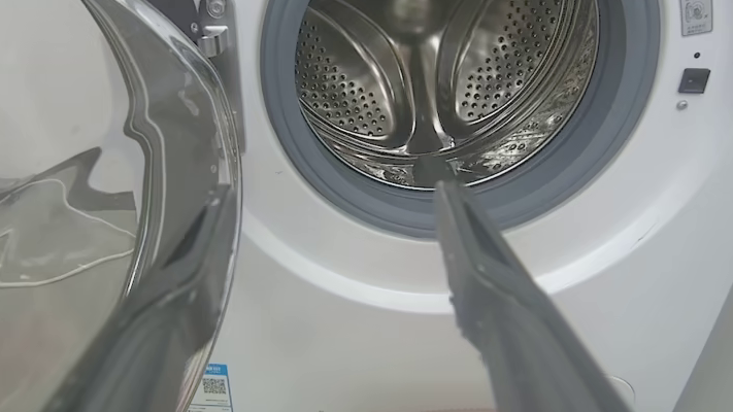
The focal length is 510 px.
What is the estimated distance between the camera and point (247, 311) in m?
0.554

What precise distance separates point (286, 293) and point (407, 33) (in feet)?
1.543

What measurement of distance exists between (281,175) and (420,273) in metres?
0.180

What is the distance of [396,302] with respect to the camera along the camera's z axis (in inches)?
21.77

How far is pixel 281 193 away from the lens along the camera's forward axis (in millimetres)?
502

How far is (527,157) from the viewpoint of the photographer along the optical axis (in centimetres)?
53.2

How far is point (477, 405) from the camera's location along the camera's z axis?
24.73 inches

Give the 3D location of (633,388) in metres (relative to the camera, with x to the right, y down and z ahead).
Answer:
(0.310, 0.213, 0.618)

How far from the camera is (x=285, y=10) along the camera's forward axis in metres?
0.416

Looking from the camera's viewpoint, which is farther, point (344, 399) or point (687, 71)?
point (344, 399)

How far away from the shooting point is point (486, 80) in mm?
812

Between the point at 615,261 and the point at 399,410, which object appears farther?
the point at 399,410

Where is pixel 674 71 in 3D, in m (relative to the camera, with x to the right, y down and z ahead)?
(0.269, -0.118, 0.445)

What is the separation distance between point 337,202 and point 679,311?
0.382 m

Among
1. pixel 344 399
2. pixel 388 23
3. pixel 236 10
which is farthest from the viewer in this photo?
pixel 388 23

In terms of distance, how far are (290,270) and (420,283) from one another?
138 mm

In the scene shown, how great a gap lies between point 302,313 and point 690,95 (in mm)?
429

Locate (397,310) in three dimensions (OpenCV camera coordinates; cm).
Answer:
(3.1, 11.0, 55.3)

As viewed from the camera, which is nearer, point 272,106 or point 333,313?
point 272,106

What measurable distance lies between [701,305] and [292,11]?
514 mm

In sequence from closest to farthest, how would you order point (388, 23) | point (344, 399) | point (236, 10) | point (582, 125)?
point (236, 10)
point (582, 125)
point (344, 399)
point (388, 23)

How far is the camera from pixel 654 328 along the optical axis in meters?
0.569

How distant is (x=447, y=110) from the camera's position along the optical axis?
85.3 centimetres
